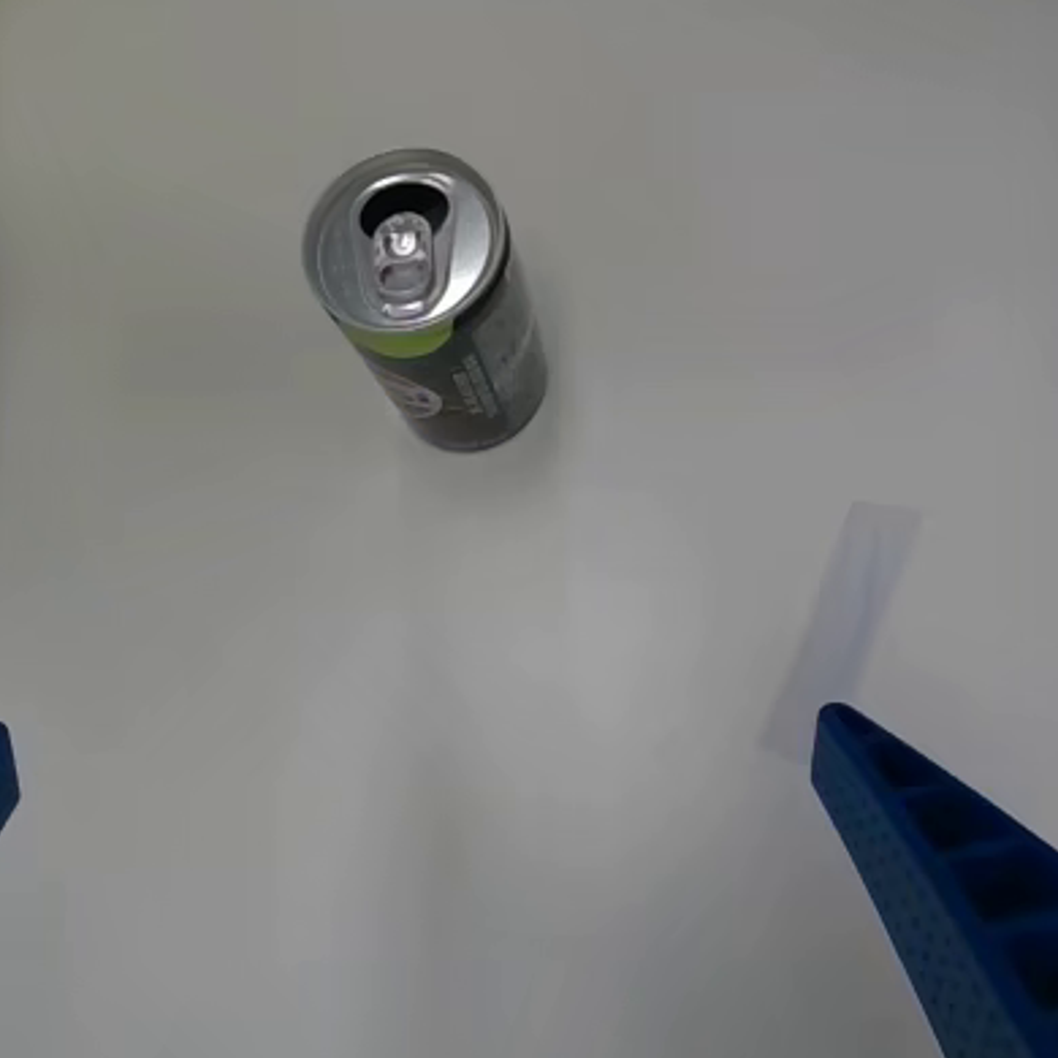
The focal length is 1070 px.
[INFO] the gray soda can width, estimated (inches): 1.8
